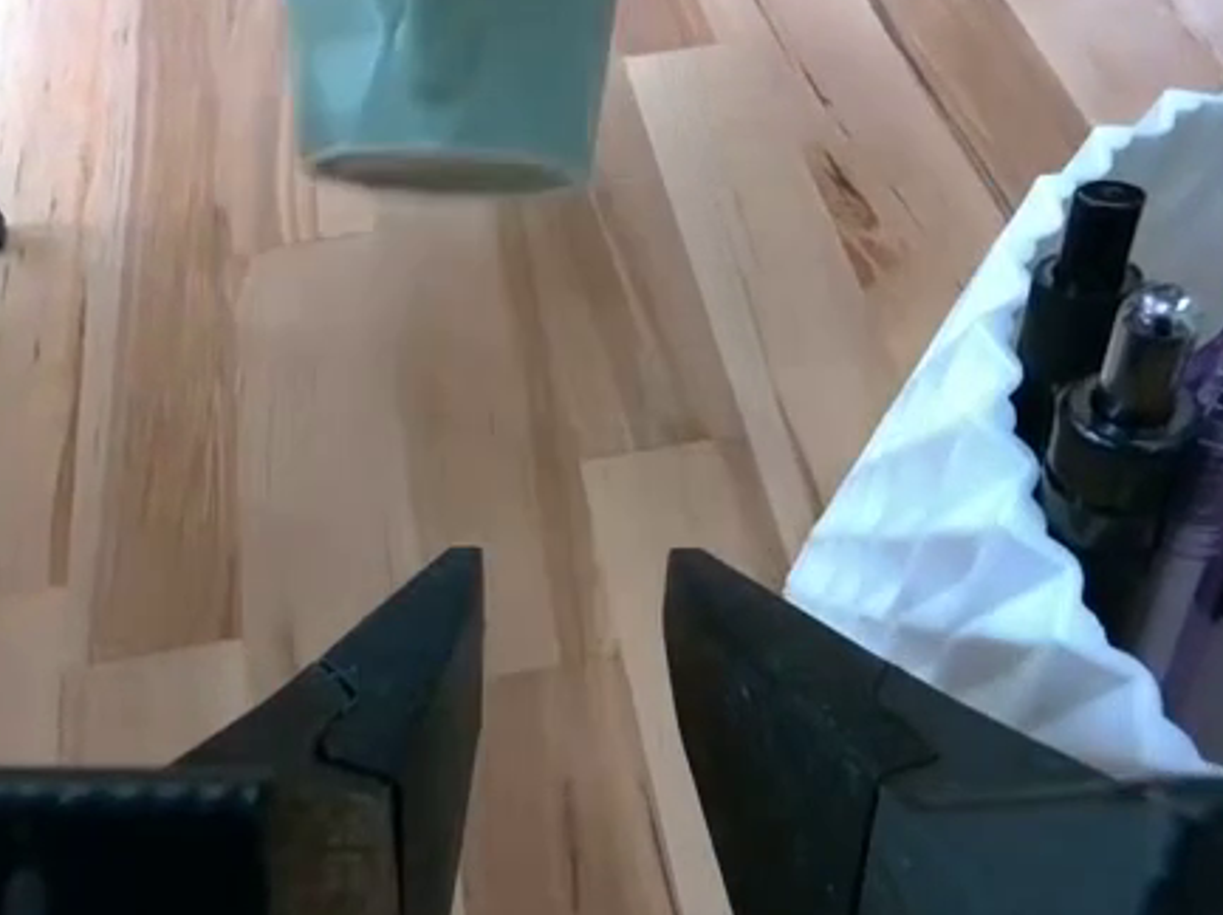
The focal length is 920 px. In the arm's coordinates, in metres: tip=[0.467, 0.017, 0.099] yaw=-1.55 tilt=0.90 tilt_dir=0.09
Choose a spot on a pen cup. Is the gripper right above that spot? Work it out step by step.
Pen cup: pixel (1122, 481)
Spot straight below the gripper: (598, 770)
Error right in the picture ~ 0.051 m
Error up in the picture ~ 0.000 m
Picture right, in the arm's axes = (cos(yaw), sin(yaw)) = (cos(-1.55), sin(-1.55)) = (0.021, -1.000)
Picture up, in the arm's axes = (-sin(yaw), cos(yaw)) = (1.000, 0.021)
Move = error right * picture right + error up * picture up = 0.051 * (0.021, -1.000) + 0.000 * (1.000, 0.021) = (0.001, -0.051) m
Target = tip + move = (0.467, 0.017) + (0.001, -0.051) = (0.468, -0.034) m
Distance to move = sqrt(0.001**2 + (-0.051)**2) = 0.051 m
Lined up (within 0.02 m)? 0.051 >= 0.02, so no
